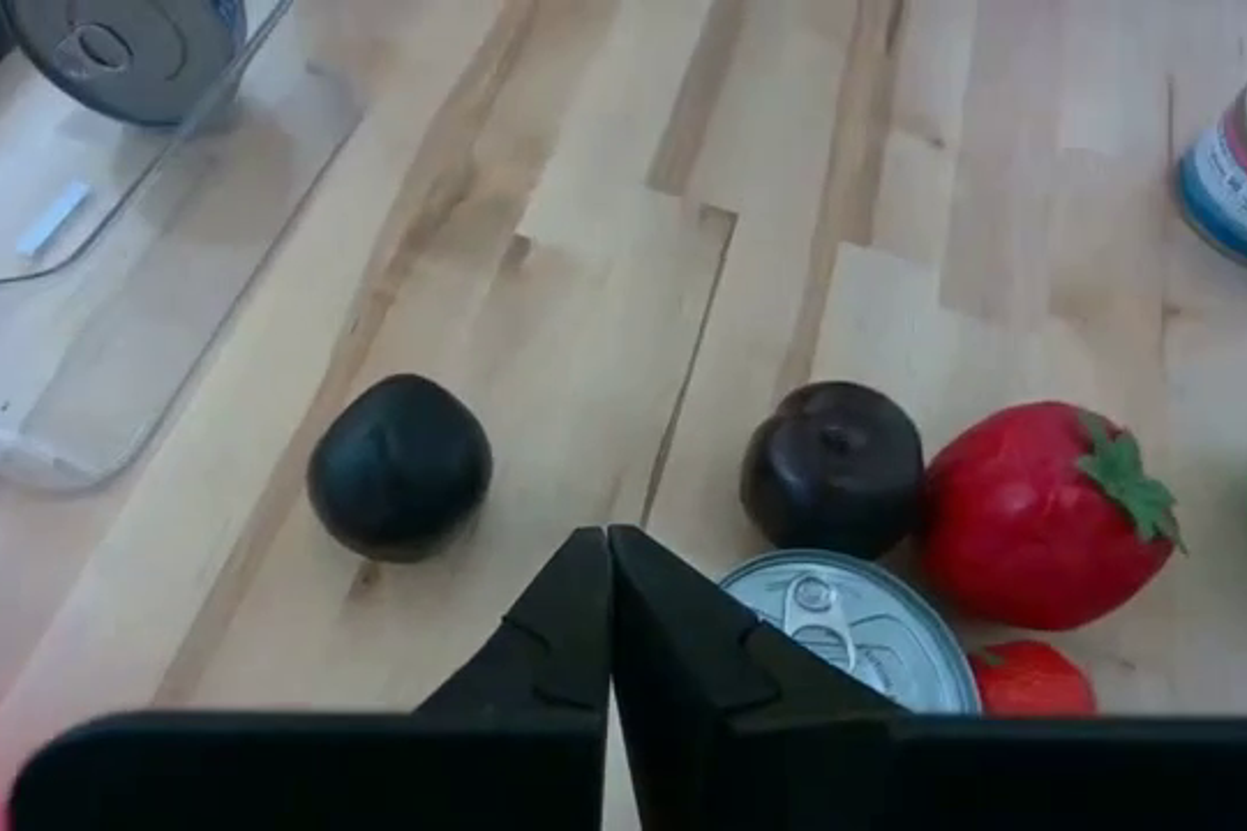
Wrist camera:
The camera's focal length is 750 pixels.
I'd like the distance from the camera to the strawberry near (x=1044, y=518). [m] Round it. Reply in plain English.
From the viewpoint of this photo, the strawberry near (x=1044, y=518) is 0.20 m away.
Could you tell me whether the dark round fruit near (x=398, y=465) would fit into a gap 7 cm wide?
Yes.
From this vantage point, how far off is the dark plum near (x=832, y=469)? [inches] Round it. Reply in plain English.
Along the camera's viewing axis, the dark plum near (x=832, y=469) is 9 in out.
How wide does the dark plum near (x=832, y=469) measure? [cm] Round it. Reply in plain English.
To fit around the dark plum near (x=832, y=469), the fingers should spread 5 cm.
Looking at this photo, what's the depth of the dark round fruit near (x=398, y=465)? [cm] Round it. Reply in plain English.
The dark round fruit near (x=398, y=465) appears at a camera distance of 21 cm.
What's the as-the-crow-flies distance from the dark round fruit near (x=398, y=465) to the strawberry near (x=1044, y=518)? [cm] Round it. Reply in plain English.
Between the dark round fruit near (x=398, y=465) and the strawberry near (x=1044, y=518), the distance is 18 cm.
